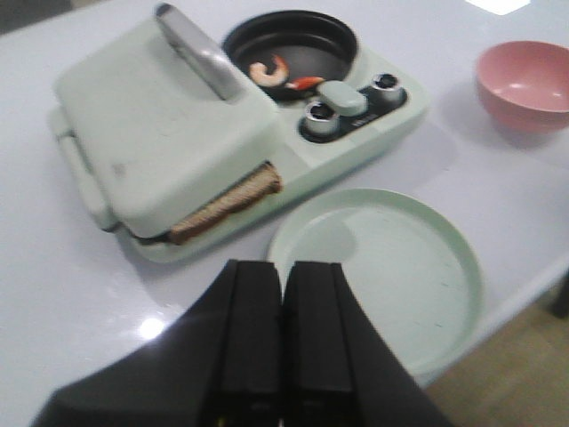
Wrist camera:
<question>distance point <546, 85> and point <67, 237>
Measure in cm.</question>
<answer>57.7 cm</answer>
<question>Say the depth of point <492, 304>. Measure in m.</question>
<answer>0.381 m</answer>
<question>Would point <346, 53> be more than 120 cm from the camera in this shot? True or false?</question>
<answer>False</answer>
